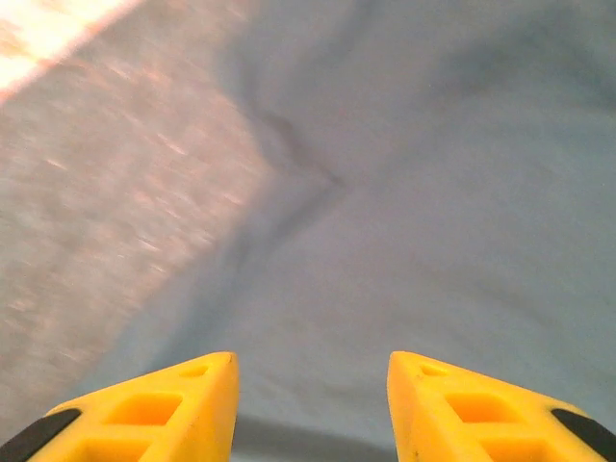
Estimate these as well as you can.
The TCP must translate sideways to align with the grey cloth at 433,217, by 7 cm to the right.
Only counting the approach direction, the grey cloth at 433,217 is forward of the fingertip plane by 13 cm.
